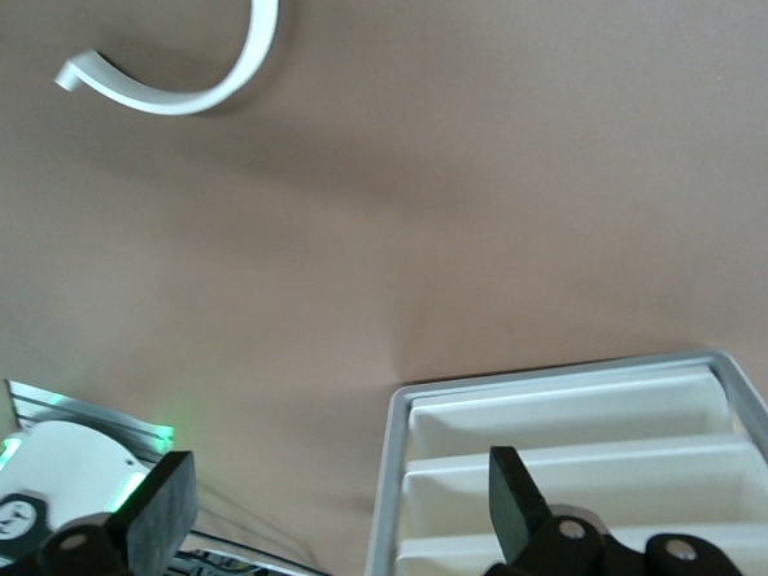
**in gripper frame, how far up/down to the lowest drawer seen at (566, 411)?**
0.084m down

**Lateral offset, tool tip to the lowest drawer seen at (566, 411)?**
0.174m right

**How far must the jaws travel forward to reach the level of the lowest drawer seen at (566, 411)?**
approx. 0.264m

